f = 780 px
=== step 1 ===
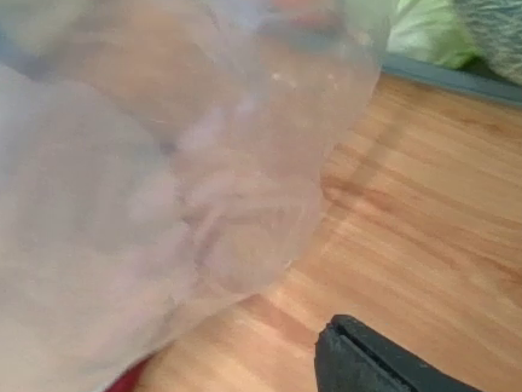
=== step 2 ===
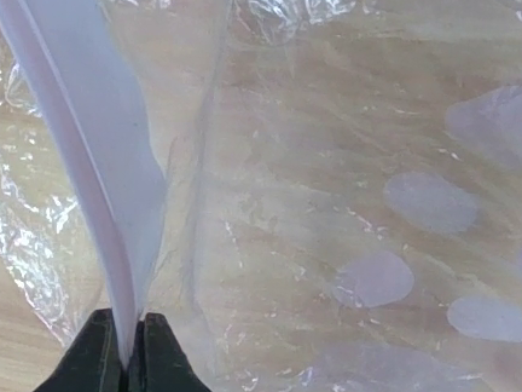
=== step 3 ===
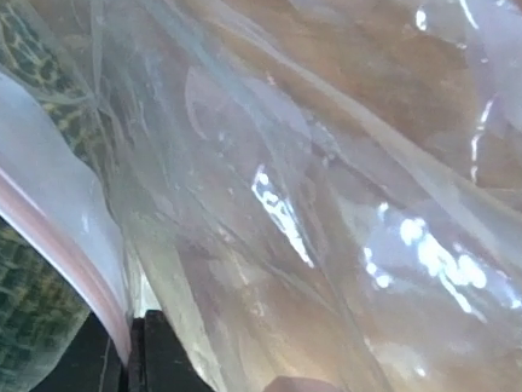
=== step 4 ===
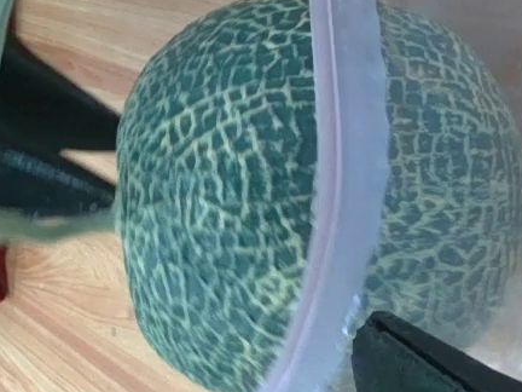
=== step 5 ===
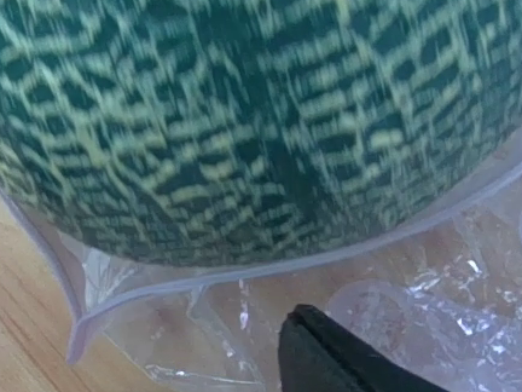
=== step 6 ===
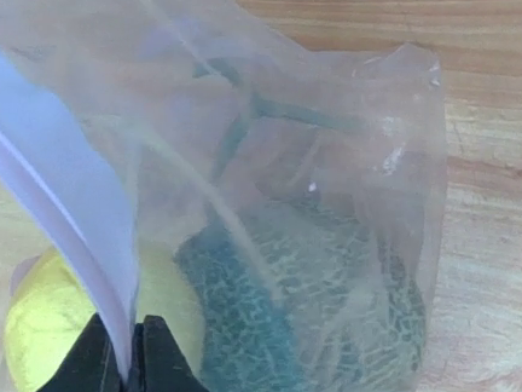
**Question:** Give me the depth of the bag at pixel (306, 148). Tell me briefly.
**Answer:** Approximately 39.8cm.

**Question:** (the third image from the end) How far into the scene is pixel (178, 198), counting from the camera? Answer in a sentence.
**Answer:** It's 18.7cm away.

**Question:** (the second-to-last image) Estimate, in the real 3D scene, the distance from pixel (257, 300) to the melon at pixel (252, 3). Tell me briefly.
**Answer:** Best guess: 12.9cm.

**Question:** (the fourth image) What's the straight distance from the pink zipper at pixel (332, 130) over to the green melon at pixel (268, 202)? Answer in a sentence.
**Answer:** That's roughly 2.3cm.

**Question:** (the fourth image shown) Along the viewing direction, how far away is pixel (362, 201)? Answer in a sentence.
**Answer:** It's 16.3cm away.

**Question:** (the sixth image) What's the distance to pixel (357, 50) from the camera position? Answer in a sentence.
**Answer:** It's about 41.5cm away.

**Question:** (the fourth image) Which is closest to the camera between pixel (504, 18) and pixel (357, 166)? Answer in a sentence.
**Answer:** Pretty sure it's pixel (357, 166).

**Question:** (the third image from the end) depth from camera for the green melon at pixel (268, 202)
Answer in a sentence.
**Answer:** It's 17.6cm away.

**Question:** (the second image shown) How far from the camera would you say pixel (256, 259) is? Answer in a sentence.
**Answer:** That's 34.2cm.

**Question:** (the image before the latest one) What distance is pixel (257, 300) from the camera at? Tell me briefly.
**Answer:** 20.8cm from the camera.

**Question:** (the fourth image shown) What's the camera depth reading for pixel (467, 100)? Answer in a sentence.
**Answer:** I'd estimate 19.2cm.

